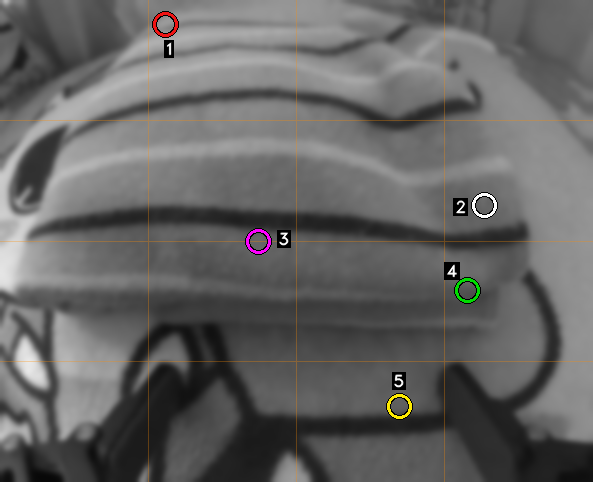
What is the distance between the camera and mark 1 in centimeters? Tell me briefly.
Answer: Looking through the camera, mark 1 is about 13.9 centimeters away.
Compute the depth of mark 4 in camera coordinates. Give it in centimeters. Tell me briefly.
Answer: The range from the camera to mark 4 is 8.5 centimeters.
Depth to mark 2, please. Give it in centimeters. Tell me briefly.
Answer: Mark 2 appears at a camera distance of 8.0 centimeters.
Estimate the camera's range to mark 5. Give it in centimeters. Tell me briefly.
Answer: In this image, the depth of mark 5 is roughly 9.5 centimeters.
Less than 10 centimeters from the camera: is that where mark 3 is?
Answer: yes
